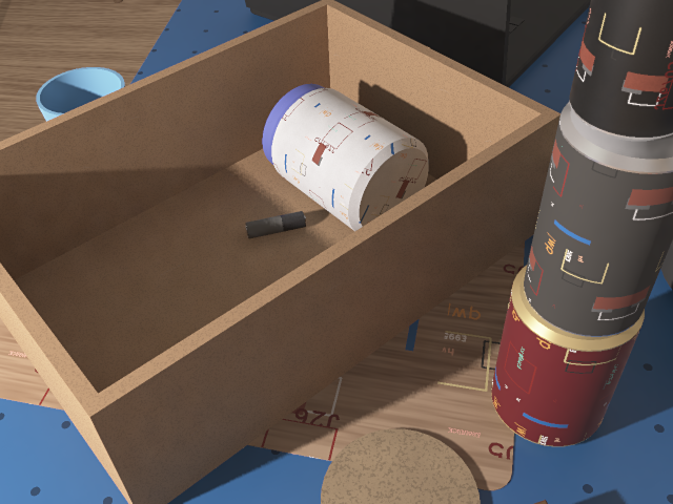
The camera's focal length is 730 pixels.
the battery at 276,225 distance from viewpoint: 24.3 inches.
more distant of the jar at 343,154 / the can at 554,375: The jar.
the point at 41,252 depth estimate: 23.6 inches.
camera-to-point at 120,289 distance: 23.1 inches.
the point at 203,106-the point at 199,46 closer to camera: The point at 203,106.
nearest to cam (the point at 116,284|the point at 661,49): The point at 661,49.
